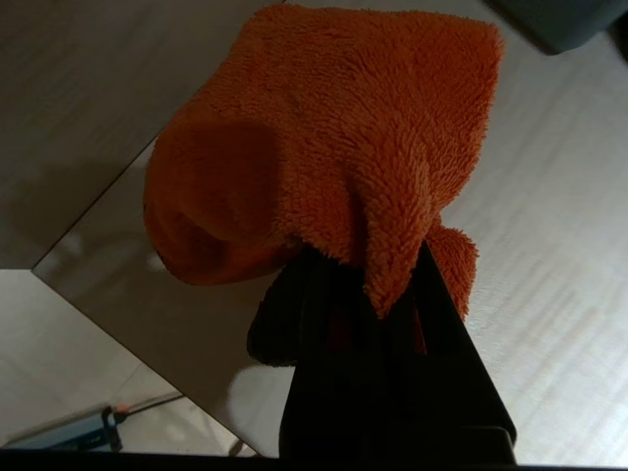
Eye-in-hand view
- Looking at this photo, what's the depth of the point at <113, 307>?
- Estimated at 246 millimetres.
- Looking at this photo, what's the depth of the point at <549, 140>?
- Estimated at 273 millimetres.
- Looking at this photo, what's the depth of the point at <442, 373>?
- Estimated at 77 millimetres.
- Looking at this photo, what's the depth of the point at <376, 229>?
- Estimated at 94 millimetres.
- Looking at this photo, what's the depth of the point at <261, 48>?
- Estimated at 115 millimetres.
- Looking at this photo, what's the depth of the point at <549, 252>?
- Estimated at 265 millimetres.
